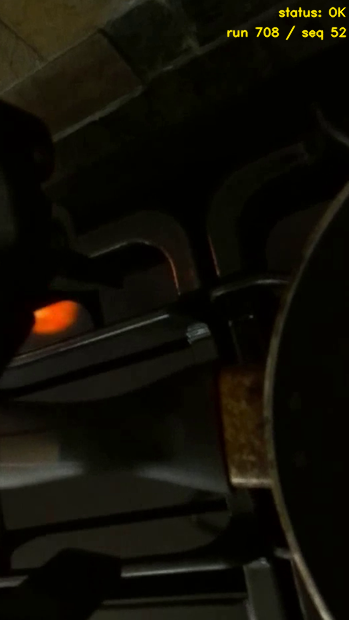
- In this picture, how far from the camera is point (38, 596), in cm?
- ~12.9 cm
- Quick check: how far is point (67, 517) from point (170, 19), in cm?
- ~26.4 cm
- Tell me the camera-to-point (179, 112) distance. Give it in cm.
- ~27.8 cm
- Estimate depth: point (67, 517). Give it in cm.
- ~25.8 cm
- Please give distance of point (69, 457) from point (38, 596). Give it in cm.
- ~4.9 cm
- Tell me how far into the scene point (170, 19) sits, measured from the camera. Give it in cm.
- ~25.0 cm
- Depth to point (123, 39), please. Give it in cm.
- ~25.4 cm
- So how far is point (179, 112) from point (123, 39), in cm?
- ~4.7 cm
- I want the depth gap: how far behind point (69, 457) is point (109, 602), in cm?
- ~6.6 cm
